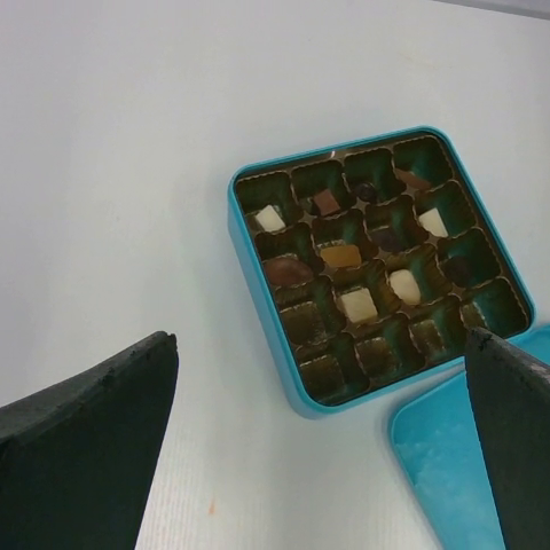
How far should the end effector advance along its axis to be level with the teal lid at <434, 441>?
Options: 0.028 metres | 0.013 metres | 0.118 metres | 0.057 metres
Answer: 0.057 metres
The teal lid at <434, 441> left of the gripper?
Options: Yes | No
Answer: No
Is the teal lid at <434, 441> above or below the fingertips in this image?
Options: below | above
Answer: below
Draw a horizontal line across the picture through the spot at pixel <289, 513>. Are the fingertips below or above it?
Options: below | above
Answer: above
